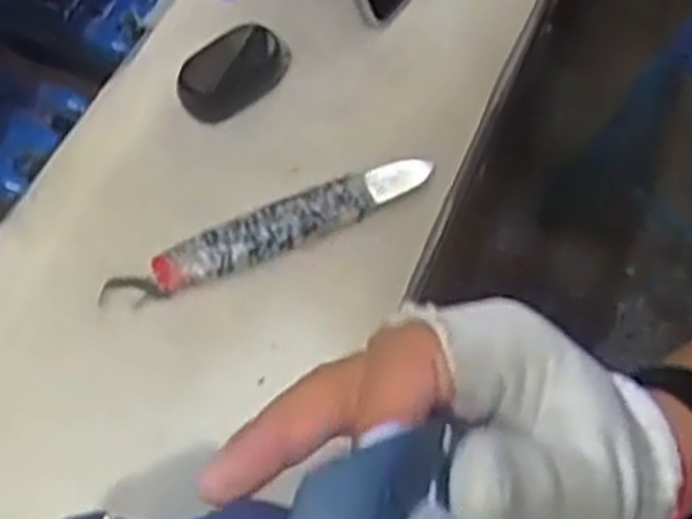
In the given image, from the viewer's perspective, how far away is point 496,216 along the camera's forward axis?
4.520 feet

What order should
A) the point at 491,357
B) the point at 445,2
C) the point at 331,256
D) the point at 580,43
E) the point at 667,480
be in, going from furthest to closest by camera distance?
the point at 580,43
the point at 445,2
the point at 331,256
the point at 667,480
the point at 491,357

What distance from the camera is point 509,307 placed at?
333mm

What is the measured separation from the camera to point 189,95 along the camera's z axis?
1.936ft

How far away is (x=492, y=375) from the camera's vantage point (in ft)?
0.997

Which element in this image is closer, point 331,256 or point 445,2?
point 331,256

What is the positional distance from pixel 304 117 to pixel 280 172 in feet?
0.127

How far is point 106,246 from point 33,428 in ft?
0.344

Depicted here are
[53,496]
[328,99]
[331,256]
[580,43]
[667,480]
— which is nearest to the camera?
[667,480]

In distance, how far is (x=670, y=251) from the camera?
1.379 metres

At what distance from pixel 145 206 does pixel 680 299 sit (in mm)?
1009

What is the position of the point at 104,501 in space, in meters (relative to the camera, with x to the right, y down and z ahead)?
(-0.118, 0.116, 0.496)

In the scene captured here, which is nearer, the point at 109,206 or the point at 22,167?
the point at 109,206

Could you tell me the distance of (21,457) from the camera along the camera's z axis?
0.501 meters

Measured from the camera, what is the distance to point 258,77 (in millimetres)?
611

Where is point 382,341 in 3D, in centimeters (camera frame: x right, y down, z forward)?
(1.0, 2.4, 30.9)

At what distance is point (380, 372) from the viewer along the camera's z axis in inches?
12.02

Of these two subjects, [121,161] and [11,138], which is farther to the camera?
[11,138]

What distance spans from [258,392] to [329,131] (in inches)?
6.75

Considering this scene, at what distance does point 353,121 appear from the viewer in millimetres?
615

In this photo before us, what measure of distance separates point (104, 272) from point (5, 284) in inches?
2.10

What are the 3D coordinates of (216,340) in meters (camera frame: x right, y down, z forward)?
(-0.069, 0.042, 0.535)

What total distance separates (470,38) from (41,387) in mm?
359
